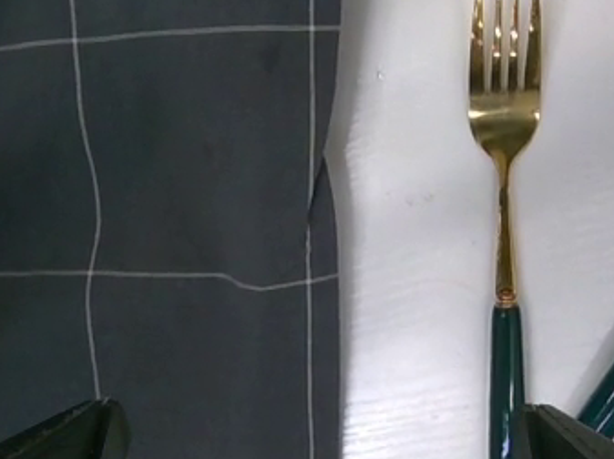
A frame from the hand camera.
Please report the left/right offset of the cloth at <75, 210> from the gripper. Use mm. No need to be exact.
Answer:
left by 99 millimetres
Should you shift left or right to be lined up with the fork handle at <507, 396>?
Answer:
right
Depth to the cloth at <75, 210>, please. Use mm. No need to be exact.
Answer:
276 millimetres
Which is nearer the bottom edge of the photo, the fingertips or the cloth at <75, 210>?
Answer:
the fingertips
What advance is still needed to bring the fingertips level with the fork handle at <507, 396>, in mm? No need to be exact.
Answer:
77 millimetres
